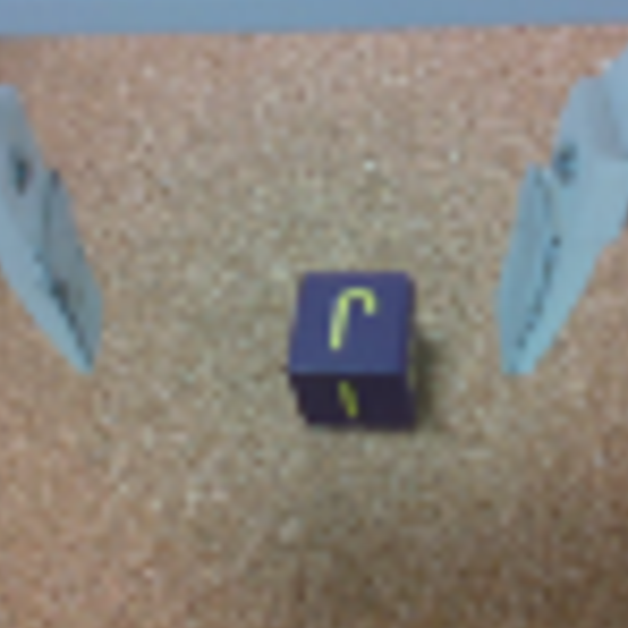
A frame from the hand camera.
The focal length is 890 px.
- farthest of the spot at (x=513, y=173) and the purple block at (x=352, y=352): spot at (x=513, y=173)
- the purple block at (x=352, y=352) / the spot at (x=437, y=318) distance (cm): 5.5
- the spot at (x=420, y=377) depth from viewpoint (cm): 28.3
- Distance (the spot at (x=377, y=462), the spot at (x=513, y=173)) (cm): 12.4
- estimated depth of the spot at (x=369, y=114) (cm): 35.4
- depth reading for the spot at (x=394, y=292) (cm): 25.8
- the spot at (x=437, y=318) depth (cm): 29.4
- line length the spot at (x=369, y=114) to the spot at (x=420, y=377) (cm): 12.3
